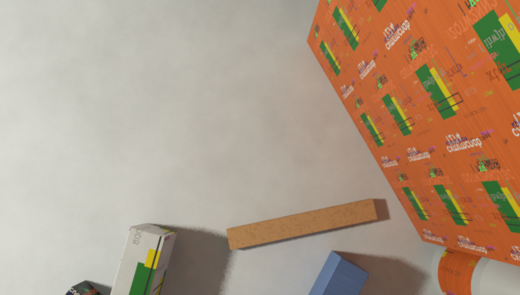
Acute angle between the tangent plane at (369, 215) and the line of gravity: 90 degrees
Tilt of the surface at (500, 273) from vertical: 35 degrees
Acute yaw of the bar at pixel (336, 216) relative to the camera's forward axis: 75 degrees
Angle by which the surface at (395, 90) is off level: 90 degrees
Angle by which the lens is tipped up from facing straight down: 6 degrees
